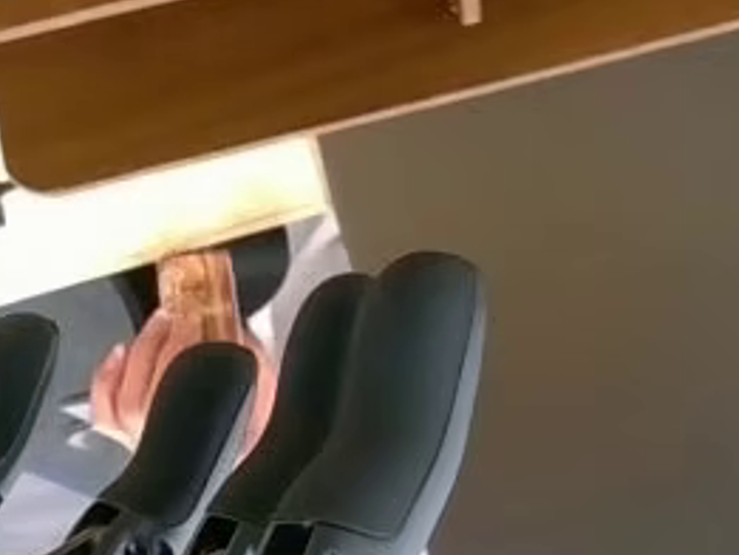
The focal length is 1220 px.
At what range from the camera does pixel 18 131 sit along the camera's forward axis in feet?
0.782

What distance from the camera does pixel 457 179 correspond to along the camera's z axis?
16.29 inches

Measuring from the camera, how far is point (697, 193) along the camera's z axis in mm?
404

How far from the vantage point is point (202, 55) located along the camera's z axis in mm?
244

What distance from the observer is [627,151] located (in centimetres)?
41.5

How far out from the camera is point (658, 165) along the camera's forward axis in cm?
41.1

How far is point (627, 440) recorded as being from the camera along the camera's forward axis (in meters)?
0.366
